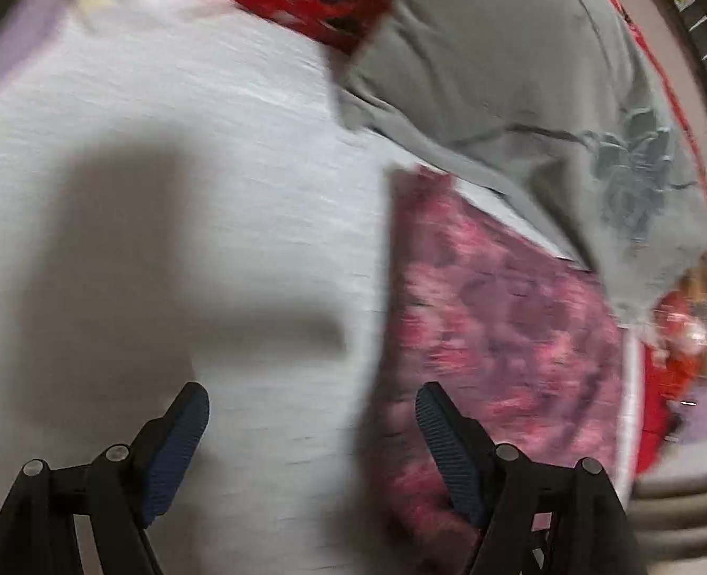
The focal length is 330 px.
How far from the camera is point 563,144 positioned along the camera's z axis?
0.234 m

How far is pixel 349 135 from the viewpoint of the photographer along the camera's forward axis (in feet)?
0.710

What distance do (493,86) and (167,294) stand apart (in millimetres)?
267

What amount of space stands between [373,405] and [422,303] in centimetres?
6.3

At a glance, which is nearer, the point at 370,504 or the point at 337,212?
the point at 370,504

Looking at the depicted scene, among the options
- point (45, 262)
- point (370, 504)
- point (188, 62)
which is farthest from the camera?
point (188, 62)

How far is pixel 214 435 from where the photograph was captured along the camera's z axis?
4.72 inches

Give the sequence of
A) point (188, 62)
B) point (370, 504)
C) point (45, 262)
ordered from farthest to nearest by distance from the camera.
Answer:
1. point (188, 62)
2. point (370, 504)
3. point (45, 262)

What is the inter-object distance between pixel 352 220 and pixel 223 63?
162mm

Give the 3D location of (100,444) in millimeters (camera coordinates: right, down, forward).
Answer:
(-104, 66, 93)

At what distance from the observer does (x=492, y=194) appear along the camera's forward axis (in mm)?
287

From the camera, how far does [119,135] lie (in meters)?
0.137

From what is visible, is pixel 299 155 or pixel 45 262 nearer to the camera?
pixel 45 262

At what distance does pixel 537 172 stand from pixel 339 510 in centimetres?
31.4

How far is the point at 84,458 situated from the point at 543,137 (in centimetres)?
37.8

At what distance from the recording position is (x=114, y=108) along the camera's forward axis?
0.140 metres

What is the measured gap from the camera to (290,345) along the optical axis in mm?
150

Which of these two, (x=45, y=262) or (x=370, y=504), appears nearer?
(x=45, y=262)

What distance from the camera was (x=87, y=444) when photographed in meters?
0.090

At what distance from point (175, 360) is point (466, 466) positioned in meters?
0.119

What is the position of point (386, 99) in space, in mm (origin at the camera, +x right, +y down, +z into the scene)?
(30, -150, 230)

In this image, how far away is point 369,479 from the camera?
14.9cm

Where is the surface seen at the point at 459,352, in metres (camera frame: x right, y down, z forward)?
(0.065, 0.039, 0.189)
